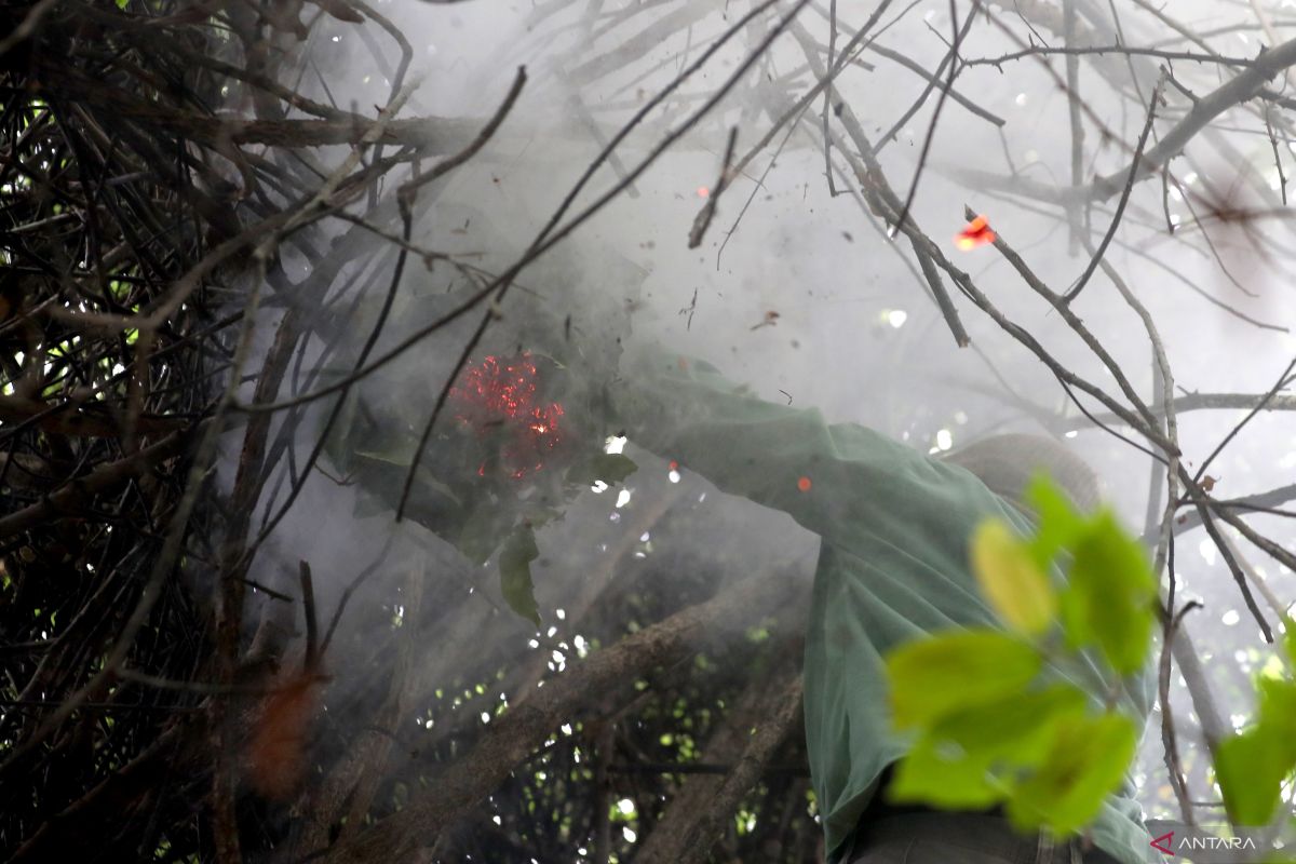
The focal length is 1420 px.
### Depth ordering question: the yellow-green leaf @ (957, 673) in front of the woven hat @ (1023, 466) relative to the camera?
Yes.

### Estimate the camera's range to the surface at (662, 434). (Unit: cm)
The surface at (662, 434) sits about 170.7 cm away.

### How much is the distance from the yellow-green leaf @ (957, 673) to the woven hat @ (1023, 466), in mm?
Best guess: 1405 mm.

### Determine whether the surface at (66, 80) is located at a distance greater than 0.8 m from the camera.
Yes.

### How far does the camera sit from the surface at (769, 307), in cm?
It's roughly 216.1 cm from the lens.

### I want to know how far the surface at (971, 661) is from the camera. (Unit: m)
Approximately 0.694 m.

